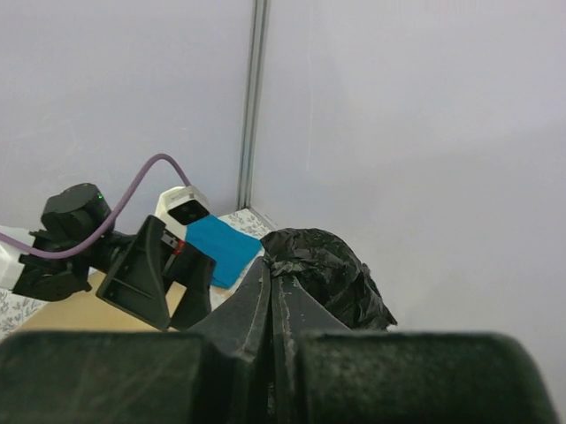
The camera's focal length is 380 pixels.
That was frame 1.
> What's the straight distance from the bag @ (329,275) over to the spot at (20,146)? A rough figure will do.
It comes to 82 centimeters.
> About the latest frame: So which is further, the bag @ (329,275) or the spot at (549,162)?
My answer is the spot at (549,162).
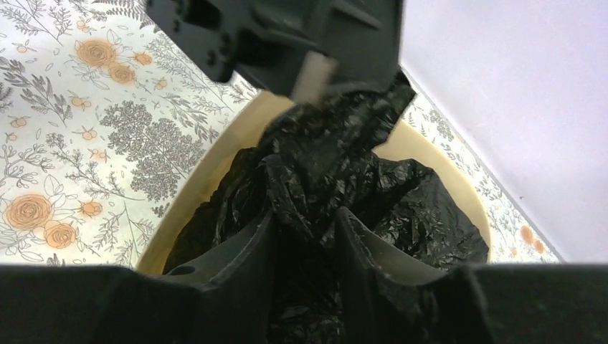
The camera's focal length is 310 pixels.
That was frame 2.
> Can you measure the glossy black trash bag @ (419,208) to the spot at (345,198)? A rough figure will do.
Roughly 6 centimeters.
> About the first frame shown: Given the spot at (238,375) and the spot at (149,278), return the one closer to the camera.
Closer: the spot at (238,375)
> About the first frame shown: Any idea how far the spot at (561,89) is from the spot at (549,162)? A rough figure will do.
10 centimeters or so.
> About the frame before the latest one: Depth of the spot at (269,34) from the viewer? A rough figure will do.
I'd say 92 centimeters.
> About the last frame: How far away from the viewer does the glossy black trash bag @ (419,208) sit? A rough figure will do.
Maybe 19 centimeters.
